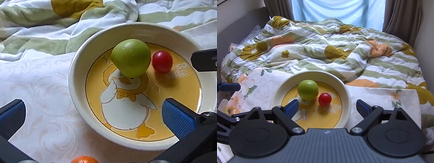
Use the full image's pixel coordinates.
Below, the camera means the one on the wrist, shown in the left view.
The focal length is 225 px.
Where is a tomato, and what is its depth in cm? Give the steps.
Pixel: (162, 61)
Opposite edges: (162, 50), (162, 74)
Size in pixels = 74 − 50 = 24 px
Actual size ≈ 3.2 cm
Distance = focal length × actual size ÷ size in pixels = 225 × 3.2 ÷ 24 = 30.0 cm
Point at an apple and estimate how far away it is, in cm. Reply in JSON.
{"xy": [131, 58], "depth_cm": 27.3}
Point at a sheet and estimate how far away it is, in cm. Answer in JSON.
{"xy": [40, 90], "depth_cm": 29.8}
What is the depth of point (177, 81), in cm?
29.3
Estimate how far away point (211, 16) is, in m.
0.600
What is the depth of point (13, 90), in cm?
29.8
